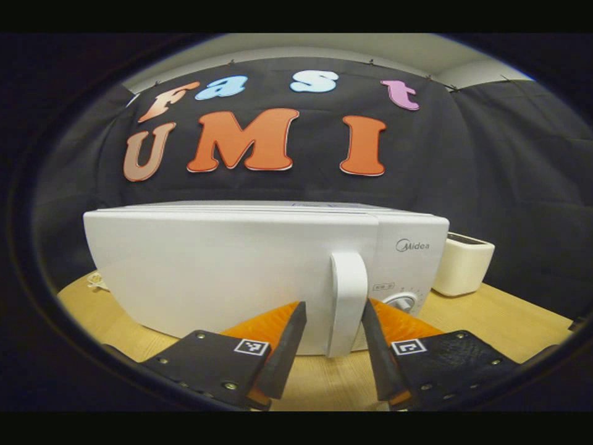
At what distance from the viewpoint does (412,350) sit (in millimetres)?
62

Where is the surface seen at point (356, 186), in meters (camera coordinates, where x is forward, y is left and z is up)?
(0.678, -0.215, 0.150)

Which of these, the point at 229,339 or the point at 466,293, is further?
the point at 466,293

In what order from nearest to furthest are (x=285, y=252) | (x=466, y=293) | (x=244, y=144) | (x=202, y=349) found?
1. (x=202, y=349)
2. (x=285, y=252)
3. (x=466, y=293)
4. (x=244, y=144)

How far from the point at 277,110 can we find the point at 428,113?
70.0 centimetres

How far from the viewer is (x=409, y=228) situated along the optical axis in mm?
147

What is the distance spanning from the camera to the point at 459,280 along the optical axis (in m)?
0.276

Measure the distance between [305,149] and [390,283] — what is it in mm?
614

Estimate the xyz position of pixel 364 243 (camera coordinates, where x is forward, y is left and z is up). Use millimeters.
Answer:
(146, -52, -18)

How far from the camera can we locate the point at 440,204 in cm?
68.6

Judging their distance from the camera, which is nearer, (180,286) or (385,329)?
(385,329)

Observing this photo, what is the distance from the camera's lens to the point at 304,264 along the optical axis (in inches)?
5.90

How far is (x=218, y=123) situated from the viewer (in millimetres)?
625

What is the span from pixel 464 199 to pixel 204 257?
1019 mm

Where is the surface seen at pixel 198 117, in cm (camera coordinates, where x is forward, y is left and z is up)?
(62.2, 41.4, 47.3)

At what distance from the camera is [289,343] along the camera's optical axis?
0.313 feet

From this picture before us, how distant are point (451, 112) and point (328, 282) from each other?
1144 mm

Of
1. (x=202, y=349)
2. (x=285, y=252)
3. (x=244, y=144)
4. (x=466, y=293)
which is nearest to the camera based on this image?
(x=202, y=349)

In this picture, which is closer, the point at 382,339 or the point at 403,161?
the point at 382,339

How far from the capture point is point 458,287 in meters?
0.278

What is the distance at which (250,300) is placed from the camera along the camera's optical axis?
15.7cm

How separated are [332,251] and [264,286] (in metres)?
0.065

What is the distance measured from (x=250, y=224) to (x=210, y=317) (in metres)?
0.121
